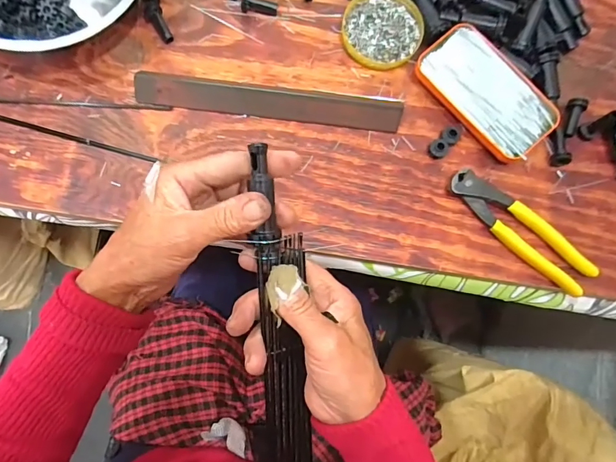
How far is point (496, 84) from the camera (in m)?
0.406
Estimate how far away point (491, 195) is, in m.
0.396
